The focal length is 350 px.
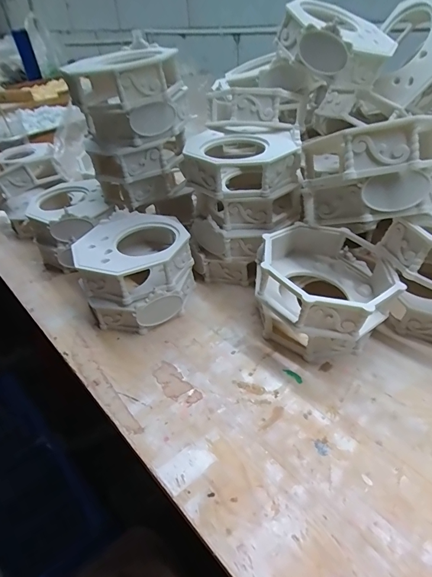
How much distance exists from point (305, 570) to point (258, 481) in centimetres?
5.5

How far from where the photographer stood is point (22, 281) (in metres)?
0.455

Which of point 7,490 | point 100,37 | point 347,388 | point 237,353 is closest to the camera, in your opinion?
point 347,388

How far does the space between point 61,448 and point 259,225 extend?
41.88 inches

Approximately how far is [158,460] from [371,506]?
0.491 feet

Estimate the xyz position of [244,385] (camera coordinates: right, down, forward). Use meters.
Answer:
(0.025, 0.085, 0.306)

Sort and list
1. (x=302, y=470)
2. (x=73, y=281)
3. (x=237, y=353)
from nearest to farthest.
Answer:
(x=302, y=470), (x=237, y=353), (x=73, y=281)

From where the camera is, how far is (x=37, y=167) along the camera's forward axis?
55.9 centimetres

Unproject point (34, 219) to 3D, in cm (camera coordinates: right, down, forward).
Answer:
(-22.9, -8.7, 44.0)

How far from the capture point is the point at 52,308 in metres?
0.414

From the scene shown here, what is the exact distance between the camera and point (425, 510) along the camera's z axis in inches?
8.79

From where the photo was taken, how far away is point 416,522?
8.61 inches

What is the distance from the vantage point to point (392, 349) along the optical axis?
0.323m

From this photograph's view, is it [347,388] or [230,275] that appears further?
[230,275]

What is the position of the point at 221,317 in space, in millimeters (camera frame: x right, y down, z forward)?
(5, 31, 372)

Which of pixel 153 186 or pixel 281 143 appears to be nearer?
pixel 281 143

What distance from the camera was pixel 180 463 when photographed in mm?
260

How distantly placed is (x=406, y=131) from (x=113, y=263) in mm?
268

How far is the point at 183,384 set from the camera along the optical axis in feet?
1.027

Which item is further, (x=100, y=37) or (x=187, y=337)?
(x=100, y=37)

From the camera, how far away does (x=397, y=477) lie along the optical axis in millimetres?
239

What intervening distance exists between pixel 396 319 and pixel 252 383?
15.6 cm

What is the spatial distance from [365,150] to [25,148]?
2.609 ft
